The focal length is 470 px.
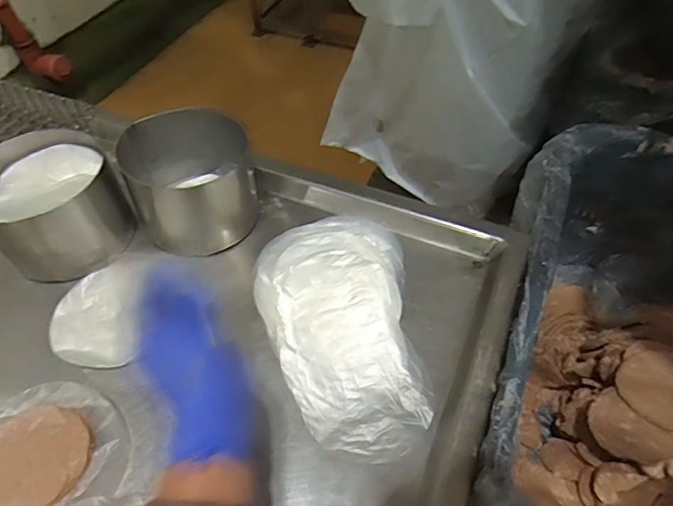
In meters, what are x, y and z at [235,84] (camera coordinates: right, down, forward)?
(-0.513, -0.855, 2.394)

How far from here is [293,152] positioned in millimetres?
2464

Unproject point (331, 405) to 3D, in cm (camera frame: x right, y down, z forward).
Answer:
(-0.4, 14.4, 44.8)

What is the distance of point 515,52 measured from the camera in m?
0.70

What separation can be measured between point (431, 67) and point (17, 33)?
190.8 centimetres

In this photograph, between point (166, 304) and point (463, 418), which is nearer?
point (166, 304)

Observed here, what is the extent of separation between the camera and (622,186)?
0.66m

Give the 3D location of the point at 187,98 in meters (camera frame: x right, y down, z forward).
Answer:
(-0.764, -0.794, 2.427)

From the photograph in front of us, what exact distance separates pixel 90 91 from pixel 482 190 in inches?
73.00

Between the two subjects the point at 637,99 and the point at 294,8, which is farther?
the point at 294,8

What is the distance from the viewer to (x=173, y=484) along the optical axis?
280mm

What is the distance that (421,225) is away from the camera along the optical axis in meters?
0.57

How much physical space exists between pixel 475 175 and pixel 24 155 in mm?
717

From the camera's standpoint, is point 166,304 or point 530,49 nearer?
point 166,304

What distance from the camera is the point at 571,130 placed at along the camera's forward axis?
1.994ft

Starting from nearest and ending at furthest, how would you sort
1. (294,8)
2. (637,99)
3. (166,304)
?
1. (166,304)
2. (637,99)
3. (294,8)

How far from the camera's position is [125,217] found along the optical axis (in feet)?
1.89

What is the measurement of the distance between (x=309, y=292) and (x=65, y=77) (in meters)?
1.93

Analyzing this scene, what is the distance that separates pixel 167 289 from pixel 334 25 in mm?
2066

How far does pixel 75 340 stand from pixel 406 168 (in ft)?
2.43

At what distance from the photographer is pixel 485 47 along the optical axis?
715 millimetres

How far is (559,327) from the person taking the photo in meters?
0.65

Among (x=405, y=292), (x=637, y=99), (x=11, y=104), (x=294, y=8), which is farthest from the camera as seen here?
(x=294, y=8)
